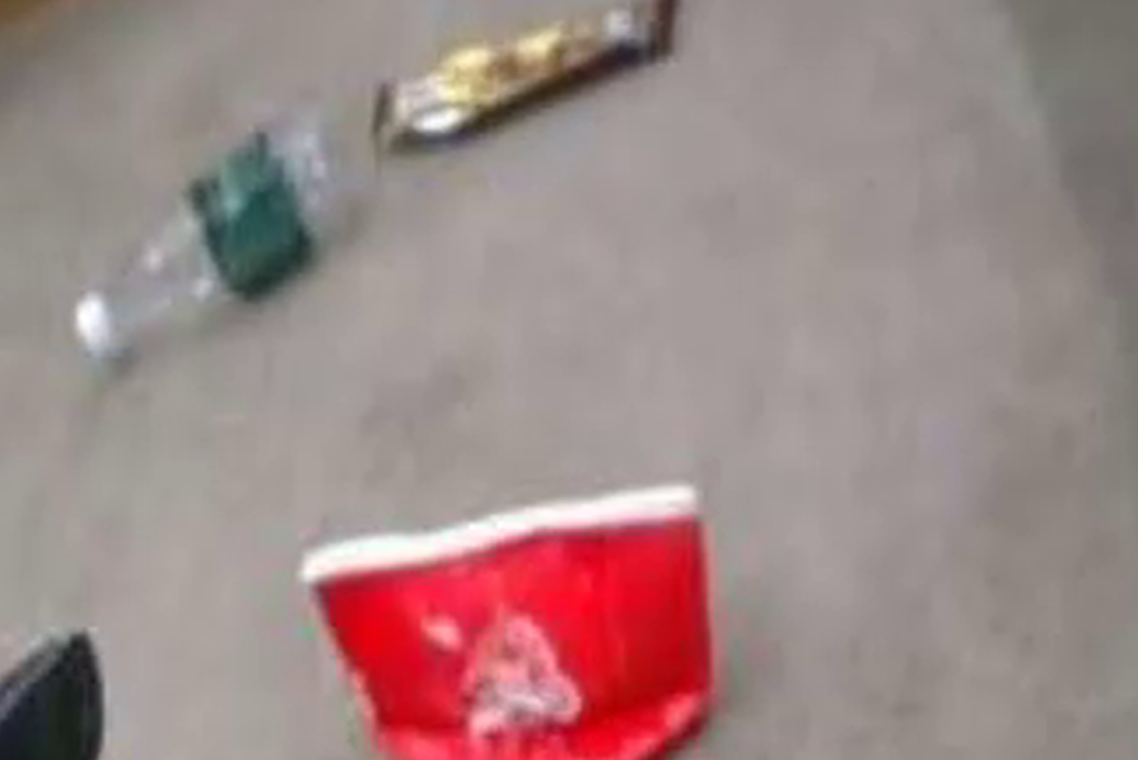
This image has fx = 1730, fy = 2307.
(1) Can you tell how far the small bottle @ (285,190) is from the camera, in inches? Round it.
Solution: 40 in.
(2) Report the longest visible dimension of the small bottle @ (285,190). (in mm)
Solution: 212 mm.
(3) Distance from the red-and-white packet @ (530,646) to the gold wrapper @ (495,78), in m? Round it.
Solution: 0.49 m.
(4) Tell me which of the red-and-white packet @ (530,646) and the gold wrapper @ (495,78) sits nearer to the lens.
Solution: The red-and-white packet.
